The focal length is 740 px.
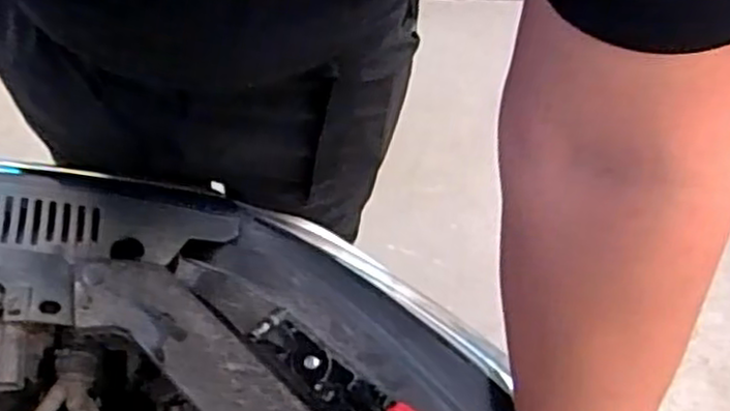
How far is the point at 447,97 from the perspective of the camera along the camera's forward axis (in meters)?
1.923

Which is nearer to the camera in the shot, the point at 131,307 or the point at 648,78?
the point at 648,78

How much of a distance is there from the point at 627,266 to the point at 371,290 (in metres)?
0.336

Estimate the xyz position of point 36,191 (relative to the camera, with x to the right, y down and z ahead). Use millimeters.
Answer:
(-315, -15, 682)

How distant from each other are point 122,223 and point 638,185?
49.0cm

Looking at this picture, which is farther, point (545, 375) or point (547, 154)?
point (545, 375)

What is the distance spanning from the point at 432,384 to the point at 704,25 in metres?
0.387

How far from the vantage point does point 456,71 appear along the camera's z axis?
6.450 feet

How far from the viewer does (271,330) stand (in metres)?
0.595

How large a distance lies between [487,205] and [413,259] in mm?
245

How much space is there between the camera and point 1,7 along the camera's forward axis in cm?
61.5

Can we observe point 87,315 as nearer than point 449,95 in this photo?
Yes

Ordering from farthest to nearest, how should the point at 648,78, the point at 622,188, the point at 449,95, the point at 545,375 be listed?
1. the point at 449,95
2. the point at 545,375
3. the point at 622,188
4. the point at 648,78

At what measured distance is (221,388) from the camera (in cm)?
56.3

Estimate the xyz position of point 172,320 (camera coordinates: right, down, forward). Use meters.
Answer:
(-0.159, 0.095, 0.590)

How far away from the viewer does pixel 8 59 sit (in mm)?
655

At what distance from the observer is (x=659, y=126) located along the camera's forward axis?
307 millimetres

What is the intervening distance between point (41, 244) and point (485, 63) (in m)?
1.510

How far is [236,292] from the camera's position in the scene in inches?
24.80

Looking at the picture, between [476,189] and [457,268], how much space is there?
24.3 centimetres

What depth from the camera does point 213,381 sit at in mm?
567

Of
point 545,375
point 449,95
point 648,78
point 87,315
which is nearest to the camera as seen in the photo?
point 648,78

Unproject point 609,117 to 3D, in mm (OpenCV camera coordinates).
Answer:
(95, -34, 309)
